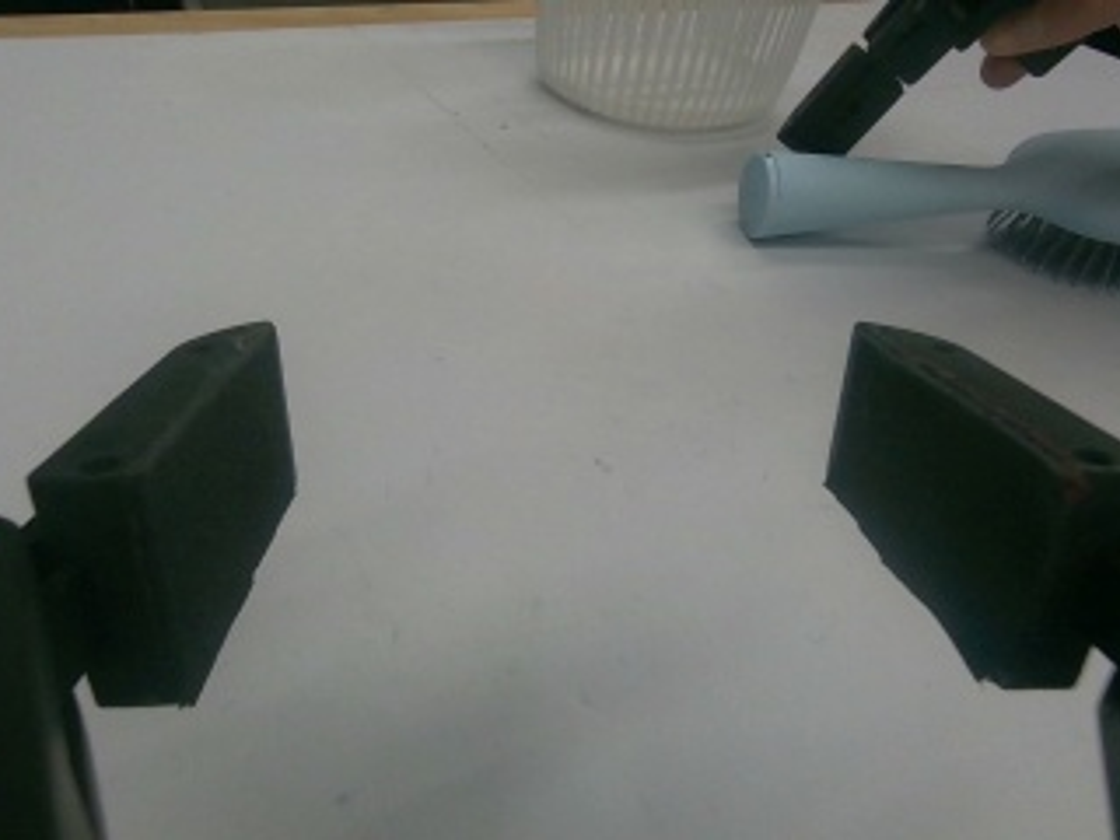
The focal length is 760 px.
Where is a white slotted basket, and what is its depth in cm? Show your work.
Position in the image: (677, 64)
Edges: (540, 64), (792, 64)
Apparent size = 792 - 540 = 252 px
Physical size: about 11.5 cm
Depth = focal length * physical size / apparent size = 760 * 11.5 / 252 = 34.7 cm
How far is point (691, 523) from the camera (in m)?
0.173
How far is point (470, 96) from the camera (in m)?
0.350
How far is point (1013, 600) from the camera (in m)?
0.075
